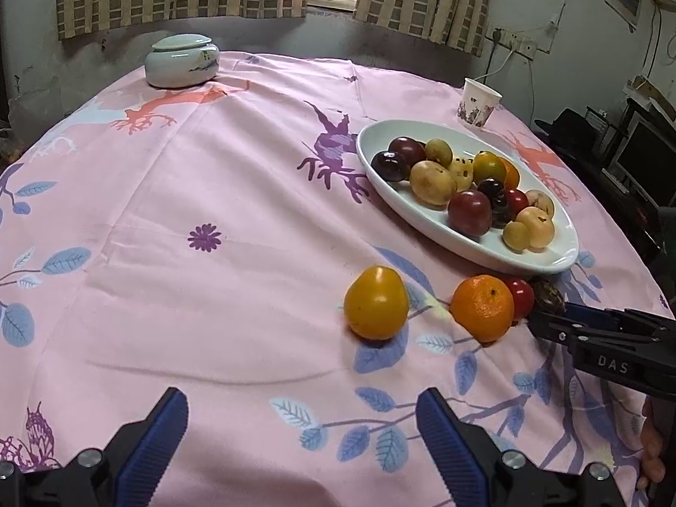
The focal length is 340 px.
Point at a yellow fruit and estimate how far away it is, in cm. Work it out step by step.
Pixel: (377, 303)
Endpoints: (365, 340), (389, 267)
Apparent size = sqrt((389 - 365)**2 + (340 - 267)**2) = 77 px
Actual size ~ 4.3 cm
Distance from the camera = focal length * actual size / apparent size = 340 * 4.3 / 77 = 19.0 cm
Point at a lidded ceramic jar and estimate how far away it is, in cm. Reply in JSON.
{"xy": [181, 61], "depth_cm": 42.3}
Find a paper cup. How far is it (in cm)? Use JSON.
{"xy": [477, 101], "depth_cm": 43.4}
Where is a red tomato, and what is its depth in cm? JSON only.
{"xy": [521, 295], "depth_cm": 20.2}
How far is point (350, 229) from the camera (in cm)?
25.6
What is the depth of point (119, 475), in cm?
6.5
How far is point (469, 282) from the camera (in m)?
0.200
